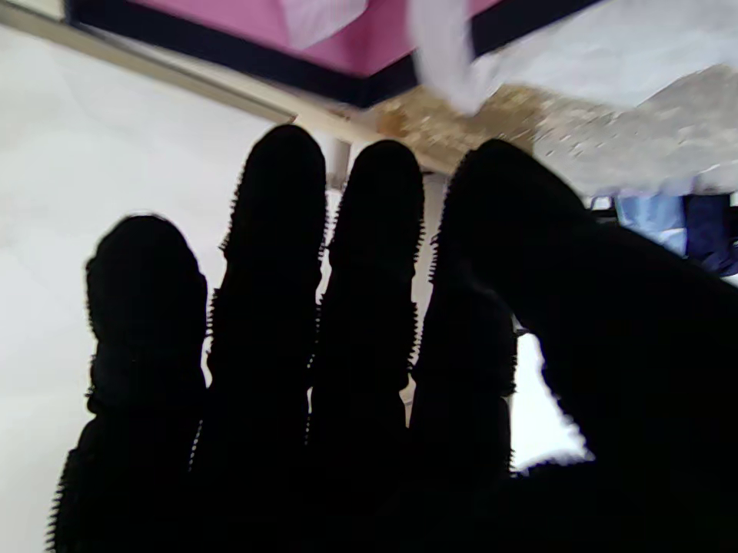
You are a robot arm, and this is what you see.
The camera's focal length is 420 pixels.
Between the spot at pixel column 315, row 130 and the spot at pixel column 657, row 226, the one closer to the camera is the spot at pixel column 315, row 130.
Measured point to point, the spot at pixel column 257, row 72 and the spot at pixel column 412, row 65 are 0.068 metres apart.
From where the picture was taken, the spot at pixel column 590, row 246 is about 0.066 metres away.
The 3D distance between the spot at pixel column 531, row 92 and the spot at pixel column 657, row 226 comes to 0.936 metres.
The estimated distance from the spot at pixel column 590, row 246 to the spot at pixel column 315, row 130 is 0.501 metres.
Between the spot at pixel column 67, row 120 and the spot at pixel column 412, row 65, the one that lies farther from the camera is the spot at pixel column 67, row 120.
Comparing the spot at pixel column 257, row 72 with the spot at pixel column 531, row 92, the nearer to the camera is the spot at pixel column 257, row 72.
